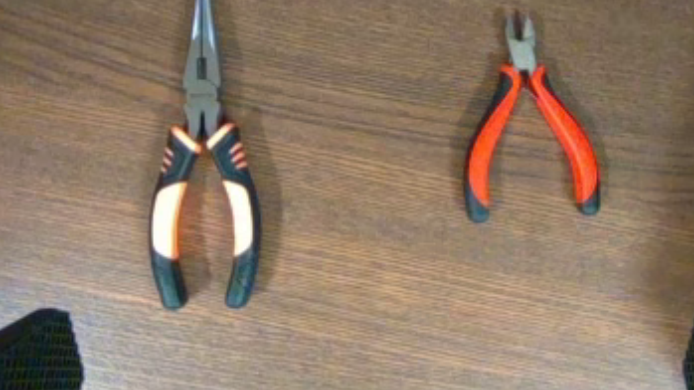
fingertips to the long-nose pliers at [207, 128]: 24.9 cm.
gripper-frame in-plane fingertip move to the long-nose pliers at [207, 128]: Left 9.0 cm, down 7.8 cm.
